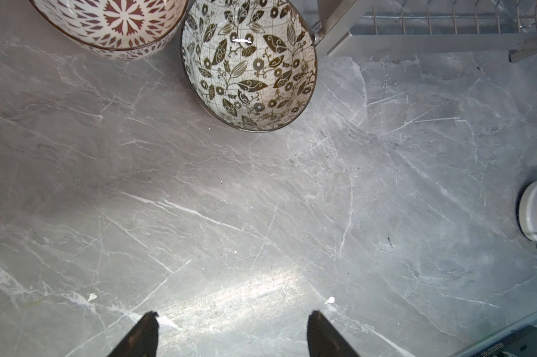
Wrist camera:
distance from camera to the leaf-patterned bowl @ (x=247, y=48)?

Roughly 228 mm.

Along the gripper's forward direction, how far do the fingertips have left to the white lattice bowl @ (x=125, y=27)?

Roughly 183 mm.

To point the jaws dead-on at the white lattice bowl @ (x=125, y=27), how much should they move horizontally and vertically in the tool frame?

Left: 97 mm and up: 122 mm.

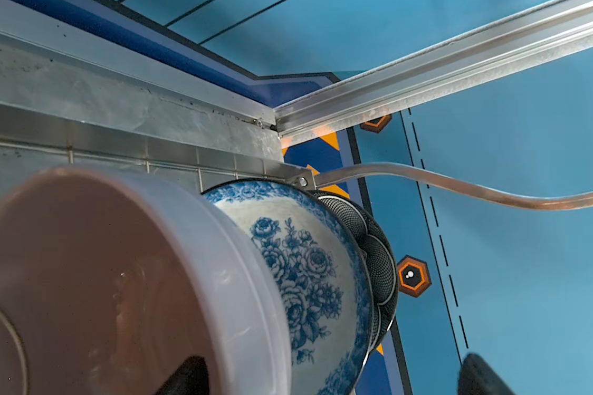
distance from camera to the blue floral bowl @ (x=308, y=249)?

Roughly 213 mm.

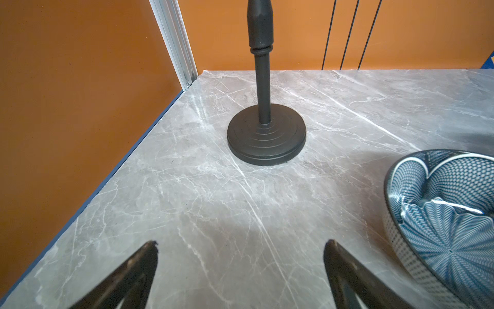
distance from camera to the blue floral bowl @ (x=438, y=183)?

Roughly 148 mm.

